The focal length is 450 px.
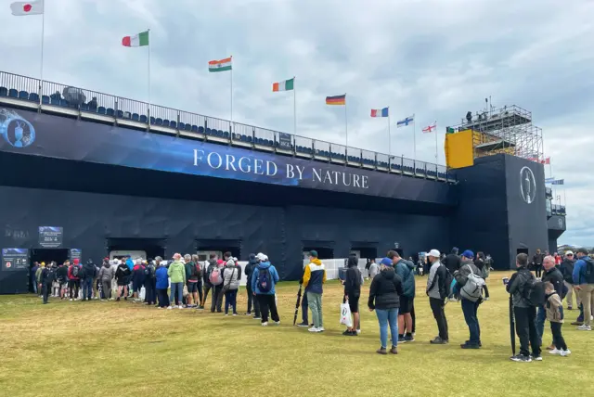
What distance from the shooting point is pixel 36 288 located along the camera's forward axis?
21031 millimetres

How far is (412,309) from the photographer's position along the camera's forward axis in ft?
30.8

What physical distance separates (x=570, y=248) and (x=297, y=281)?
2013cm

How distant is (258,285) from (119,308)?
685 cm

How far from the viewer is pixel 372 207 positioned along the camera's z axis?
37.8m

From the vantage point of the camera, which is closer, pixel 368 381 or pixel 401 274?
pixel 368 381

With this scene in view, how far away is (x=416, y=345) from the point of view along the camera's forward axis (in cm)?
883

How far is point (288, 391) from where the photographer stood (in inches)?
231

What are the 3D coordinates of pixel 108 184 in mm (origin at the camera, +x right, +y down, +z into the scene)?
(-10103, -770, 23875)

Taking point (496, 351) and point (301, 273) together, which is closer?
point (496, 351)

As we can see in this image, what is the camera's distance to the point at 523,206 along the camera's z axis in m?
41.7

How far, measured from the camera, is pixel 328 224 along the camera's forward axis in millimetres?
34531

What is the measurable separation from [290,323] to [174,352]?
13.2 feet

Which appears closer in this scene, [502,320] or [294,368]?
[294,368]

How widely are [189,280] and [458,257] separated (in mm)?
8859

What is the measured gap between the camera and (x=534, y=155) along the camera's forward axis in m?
48.1

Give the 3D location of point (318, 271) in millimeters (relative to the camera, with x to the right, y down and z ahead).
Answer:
(503, 1680, 10289)

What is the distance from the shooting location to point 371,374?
6656mm

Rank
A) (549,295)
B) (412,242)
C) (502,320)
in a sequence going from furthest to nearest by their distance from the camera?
(412,242), (502,320), (549,295)

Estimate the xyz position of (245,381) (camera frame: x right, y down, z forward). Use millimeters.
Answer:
(-731, 2602, 6336)

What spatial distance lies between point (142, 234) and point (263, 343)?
18.1 metres

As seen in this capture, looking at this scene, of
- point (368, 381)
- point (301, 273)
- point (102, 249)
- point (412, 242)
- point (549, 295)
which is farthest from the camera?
point (412, 242)

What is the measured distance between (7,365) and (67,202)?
17.2 m
